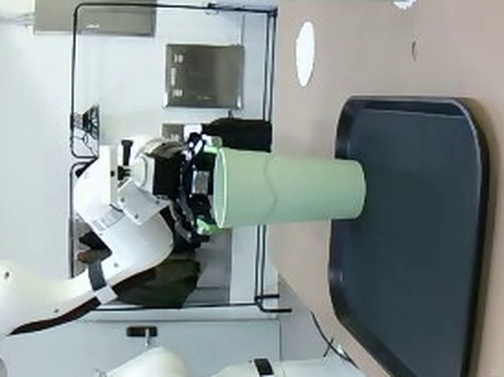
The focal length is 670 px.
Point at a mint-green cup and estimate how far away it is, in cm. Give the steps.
Location: (260, 188)
Opposite edges: (214, 188), (365, 188)
Apparent span = 365 - 214 = 151 px
True span: about 16.5 cm
Distance from the camera = focal length * true span / apparent span = 670 * 16.5 / 151 = 73.2 cm
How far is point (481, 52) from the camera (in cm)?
48.9
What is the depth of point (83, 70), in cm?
410.4
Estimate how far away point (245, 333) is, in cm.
461.9
